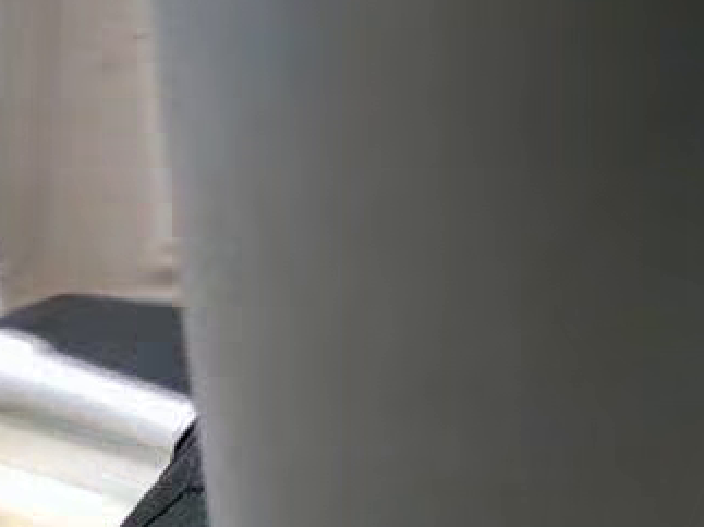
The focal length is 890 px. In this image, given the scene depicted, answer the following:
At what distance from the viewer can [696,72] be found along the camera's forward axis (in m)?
0.041

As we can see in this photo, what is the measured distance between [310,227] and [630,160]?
1.7 centimetres

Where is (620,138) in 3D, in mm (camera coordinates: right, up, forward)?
(13, 6, 42)

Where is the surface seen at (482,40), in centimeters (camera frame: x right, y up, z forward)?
(0.6, 1.1, 4.2)

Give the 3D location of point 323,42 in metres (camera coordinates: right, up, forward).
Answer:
(-0.001, 0.011, 0.045)

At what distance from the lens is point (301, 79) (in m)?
0.046

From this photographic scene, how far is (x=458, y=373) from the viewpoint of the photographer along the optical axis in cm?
4.9

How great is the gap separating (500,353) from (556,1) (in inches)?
0.73

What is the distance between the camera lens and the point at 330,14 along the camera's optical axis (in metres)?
0.044

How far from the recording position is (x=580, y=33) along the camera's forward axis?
41 millimetres

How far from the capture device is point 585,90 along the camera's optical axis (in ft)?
0.137

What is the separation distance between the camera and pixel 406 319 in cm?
4.9

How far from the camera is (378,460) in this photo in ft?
0.173

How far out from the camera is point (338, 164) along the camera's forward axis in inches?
1.84

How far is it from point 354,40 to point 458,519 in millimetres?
28
